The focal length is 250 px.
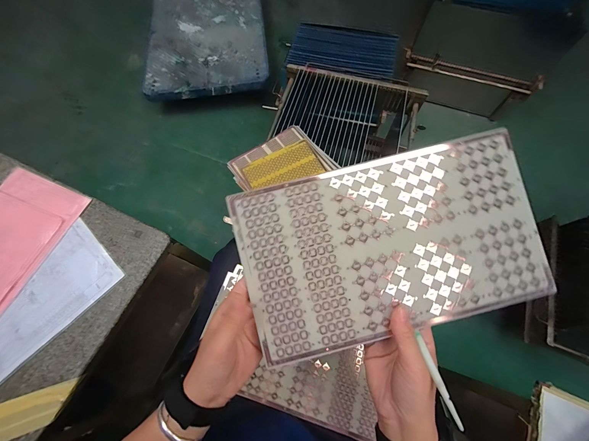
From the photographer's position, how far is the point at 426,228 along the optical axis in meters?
0.273

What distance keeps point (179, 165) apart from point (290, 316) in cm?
118.0

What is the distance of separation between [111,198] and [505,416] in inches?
60.75

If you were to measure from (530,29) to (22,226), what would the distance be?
1654 mm

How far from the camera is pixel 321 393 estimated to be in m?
0.413

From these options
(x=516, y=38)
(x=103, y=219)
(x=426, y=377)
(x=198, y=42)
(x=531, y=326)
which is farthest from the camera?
(x=198, y=42)

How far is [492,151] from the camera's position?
27.9cm

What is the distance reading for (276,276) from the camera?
267 mm

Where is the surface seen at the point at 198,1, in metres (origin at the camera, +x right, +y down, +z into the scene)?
(-0.519, -1.190, 1.369)

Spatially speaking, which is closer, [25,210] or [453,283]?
[453,283]

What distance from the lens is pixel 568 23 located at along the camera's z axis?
0.877 meters

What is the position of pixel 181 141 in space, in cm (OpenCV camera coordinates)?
(-58.7, -41.2, 130.5)

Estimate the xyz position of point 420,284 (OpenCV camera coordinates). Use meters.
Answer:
(0.135, 0.068, 0.268)

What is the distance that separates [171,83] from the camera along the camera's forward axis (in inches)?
45.61

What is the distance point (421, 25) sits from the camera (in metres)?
1.056

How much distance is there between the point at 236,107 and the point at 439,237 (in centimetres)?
119.7

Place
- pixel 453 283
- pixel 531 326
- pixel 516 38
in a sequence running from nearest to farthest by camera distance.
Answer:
pixel 453 283 → pixel 531 326 → pixel 516 38

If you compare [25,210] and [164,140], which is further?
[164,140]

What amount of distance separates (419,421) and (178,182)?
1281mm

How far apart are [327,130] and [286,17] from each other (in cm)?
137.1

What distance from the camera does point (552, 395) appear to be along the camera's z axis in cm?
40.6

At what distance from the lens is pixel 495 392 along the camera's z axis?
606 millimetres

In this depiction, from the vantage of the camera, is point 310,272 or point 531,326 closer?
point 310,272
